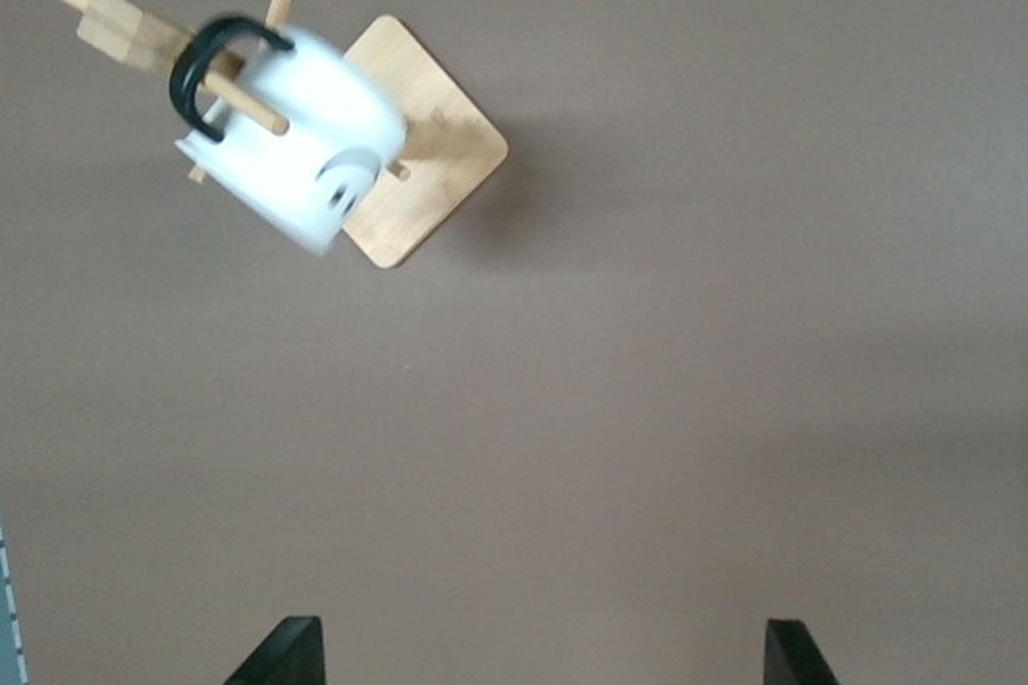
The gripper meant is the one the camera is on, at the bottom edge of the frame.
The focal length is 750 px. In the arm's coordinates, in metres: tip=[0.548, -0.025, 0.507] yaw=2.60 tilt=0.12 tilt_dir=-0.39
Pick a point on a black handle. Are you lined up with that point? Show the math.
Black handle: pixel (224, 29)
Where the gripper would land: (647, 385)
Error right in the picture: about -0.184 m
Error up in the picture: about 0.208 m
Picture right, in the arm's axes = (cos(yaw), sin(yaw)) = (cos(2.60), sin(2.60)) = (-0.857, 0.516)
Picture up, in the arm's axes = (-sin(yaw), cos(yaw)) = (-0.516, -0.857)
Move = error right * picture right + error up * picture up = -0.184 * (-0.857, 0.516) + 0.208 * (-0.516, -0.857) = (0.050, -0.273) m
Goal = tip + move = (0.548, -0.025) + (0.050, -0.273) = (0.598, -0.298) m
Distance to move = sqrt(0.050^2 + (-0.273)^2) = 0.278 m
Lined up (within 0.02 m)? 0.278 >= 0.02, so no
